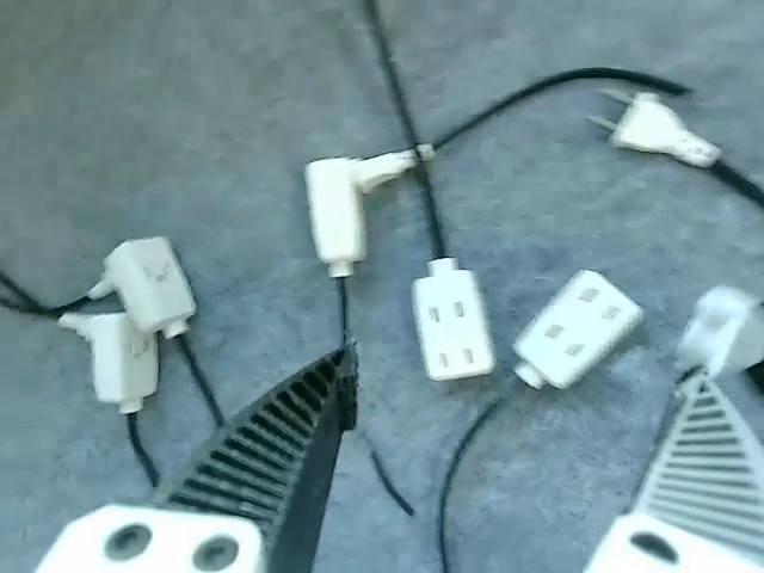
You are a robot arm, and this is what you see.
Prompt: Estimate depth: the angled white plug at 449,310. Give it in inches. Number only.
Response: 10.3

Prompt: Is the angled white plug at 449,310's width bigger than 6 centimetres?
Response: No.

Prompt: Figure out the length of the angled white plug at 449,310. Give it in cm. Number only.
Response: 5.8

